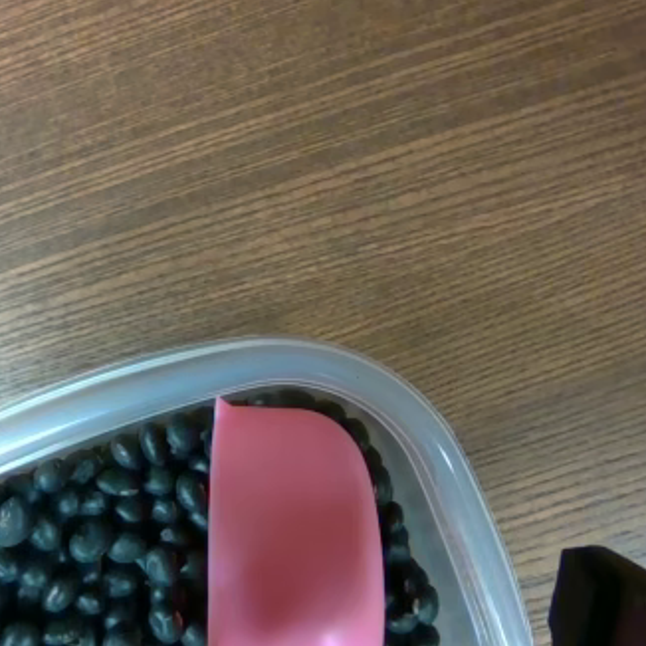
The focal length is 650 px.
Q: Camera-to-pink scoop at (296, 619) range? Use m. Format: JSON
A: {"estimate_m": 0.127}
Q: which direction should the robot hand go, and how much, to face the pink scoop straight on
Use m. Format: JSON Count right and down as positive.
A: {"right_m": 0.007, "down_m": 0.032}
